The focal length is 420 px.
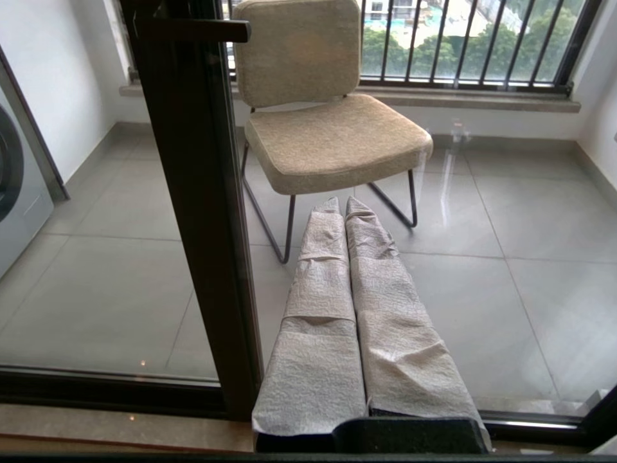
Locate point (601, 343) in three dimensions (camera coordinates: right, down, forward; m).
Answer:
(0.895, 0.340, 1.264)

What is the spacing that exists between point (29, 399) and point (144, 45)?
3.471 ft

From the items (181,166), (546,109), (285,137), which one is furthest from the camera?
(546,109)

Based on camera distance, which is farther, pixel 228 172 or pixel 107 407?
pixel 107 407

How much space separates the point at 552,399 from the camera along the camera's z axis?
113.7 centimetres

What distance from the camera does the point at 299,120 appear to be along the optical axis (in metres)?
1.53

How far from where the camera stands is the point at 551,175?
6.038ft

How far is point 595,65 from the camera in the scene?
69.88 inches

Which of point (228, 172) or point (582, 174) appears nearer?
point (228, 172)

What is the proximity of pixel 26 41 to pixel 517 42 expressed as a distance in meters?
1.93

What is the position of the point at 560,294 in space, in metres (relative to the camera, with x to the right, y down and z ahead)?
(0.842, 0.211, 1.394)

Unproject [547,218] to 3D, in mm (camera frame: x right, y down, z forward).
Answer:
(943, -47, 1654)

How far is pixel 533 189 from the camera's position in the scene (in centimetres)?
178.1

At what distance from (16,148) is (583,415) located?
1.87 metres

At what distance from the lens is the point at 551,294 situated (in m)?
1.40

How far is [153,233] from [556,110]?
1.81 metres

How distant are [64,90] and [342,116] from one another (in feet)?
3.69

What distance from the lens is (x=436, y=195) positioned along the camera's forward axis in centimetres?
175.7

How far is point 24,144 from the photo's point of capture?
4.742ft

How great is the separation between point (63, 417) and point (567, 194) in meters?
1.95

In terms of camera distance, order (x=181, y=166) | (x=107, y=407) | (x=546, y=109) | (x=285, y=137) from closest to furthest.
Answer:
(x=181, y=166)
(x=107, y=407)
(x=285, y=137)
(x=546, y=109)

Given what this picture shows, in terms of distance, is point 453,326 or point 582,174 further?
point 582,174

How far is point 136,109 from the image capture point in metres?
2.01
